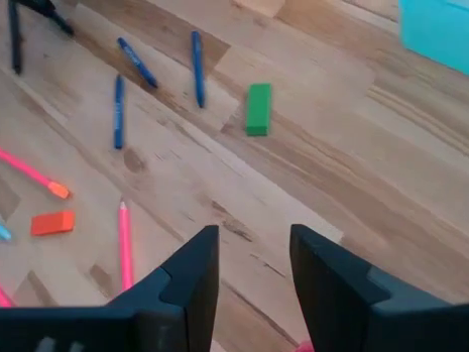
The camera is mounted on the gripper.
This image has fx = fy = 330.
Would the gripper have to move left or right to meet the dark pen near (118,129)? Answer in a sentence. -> Relative to my fingers, the dark pen near (118,129) is on my left.
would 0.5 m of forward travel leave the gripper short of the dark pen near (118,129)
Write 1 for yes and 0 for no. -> 0
